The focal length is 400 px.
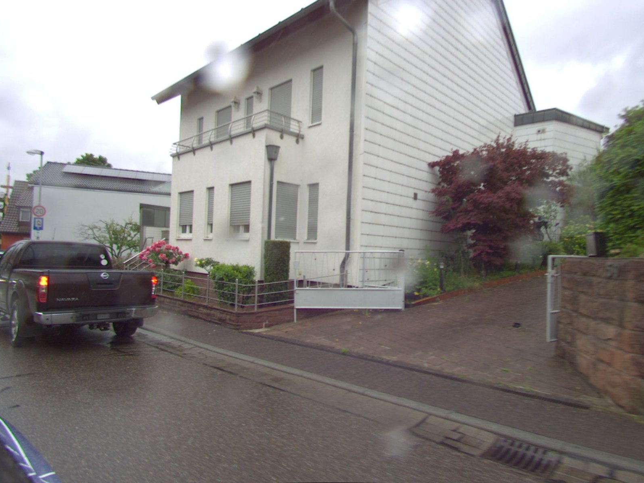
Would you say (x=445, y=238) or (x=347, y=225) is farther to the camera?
(x=445, y=238)

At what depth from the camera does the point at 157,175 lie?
106ft

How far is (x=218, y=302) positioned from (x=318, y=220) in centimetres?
308

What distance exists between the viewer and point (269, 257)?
9.00 metres

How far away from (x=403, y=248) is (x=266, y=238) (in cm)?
349

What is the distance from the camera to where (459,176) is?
32.7 ft

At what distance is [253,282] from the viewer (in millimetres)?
9596

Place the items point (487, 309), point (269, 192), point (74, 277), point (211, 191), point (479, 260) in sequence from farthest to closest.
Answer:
point (211, 191) > point (479, 260) > point (269, 192) > point (487, 309) > point (74, 277)

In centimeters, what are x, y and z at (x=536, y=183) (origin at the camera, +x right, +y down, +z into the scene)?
(566, -149, 1041)

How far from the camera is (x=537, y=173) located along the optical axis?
990cm

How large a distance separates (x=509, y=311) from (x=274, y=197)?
19.3 ft

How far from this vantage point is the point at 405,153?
410 inches

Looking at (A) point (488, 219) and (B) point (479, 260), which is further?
(B) point (479, 260)

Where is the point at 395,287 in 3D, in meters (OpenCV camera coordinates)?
(1.58, 0.95, 8.55)

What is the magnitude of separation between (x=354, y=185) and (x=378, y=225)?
1.10 meters

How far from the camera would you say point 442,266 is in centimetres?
946

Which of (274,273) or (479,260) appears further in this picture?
(479,260)

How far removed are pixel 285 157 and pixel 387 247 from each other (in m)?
3.42

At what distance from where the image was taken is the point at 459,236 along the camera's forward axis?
12.5 m

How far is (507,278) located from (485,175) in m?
2.67

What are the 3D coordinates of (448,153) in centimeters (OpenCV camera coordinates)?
(379, -255, 1192)

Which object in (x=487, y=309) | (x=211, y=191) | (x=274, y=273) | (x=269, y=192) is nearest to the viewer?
(x=487, y=309)

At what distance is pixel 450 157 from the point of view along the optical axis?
1126cm
